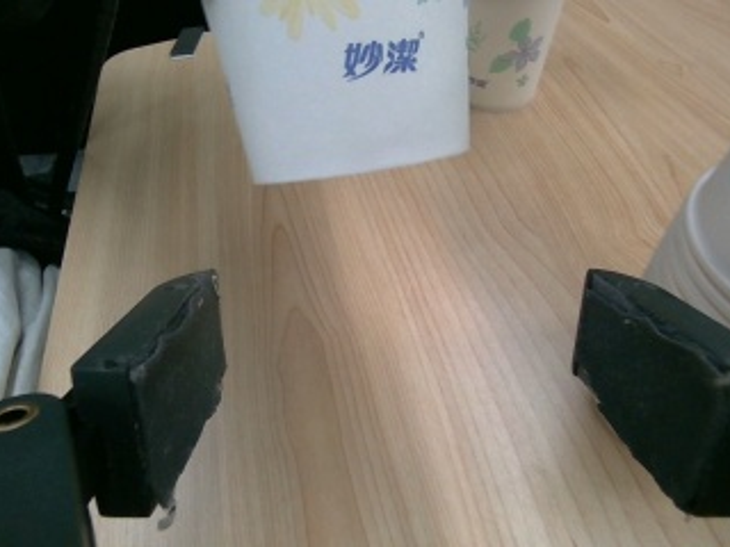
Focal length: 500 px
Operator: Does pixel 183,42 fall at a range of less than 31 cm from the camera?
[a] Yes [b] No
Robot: [b] No
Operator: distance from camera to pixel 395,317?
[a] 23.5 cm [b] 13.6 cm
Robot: [a] 23.5 cm
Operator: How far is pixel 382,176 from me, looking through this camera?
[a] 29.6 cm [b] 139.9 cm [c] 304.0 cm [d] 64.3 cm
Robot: [a] 29.6 cm
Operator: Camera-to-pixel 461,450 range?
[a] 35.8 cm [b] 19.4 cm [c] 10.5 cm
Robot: [b] 19.4 cm
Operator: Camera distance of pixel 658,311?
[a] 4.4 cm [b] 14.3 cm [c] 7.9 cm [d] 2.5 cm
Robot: [c] 7.9 cm
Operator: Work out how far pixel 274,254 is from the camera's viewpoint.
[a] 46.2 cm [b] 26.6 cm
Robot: [b] 26.6 cm
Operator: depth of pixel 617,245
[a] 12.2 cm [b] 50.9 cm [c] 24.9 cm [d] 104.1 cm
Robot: [c] 24.9 cm
